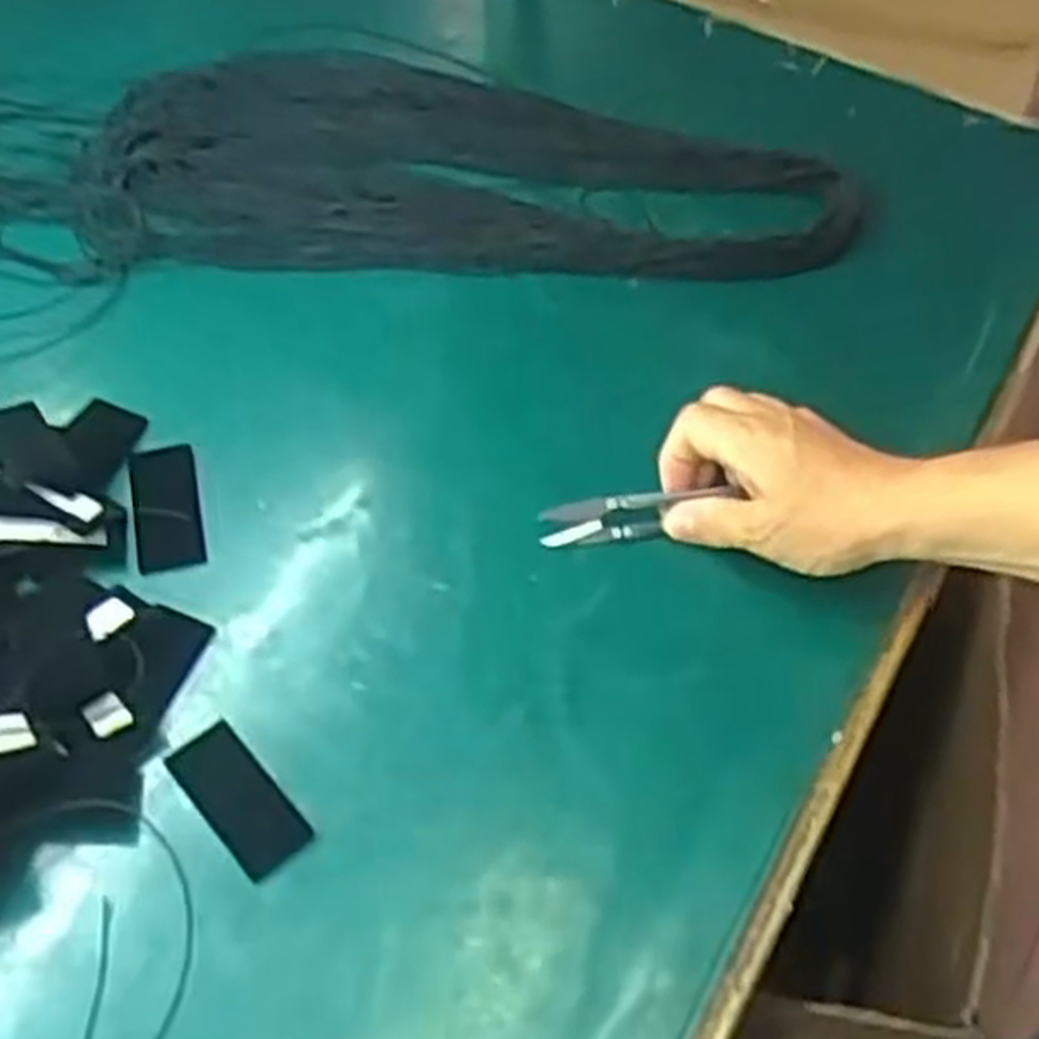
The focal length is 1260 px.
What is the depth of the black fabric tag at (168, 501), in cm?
65.2
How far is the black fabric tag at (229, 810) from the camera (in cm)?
57.3
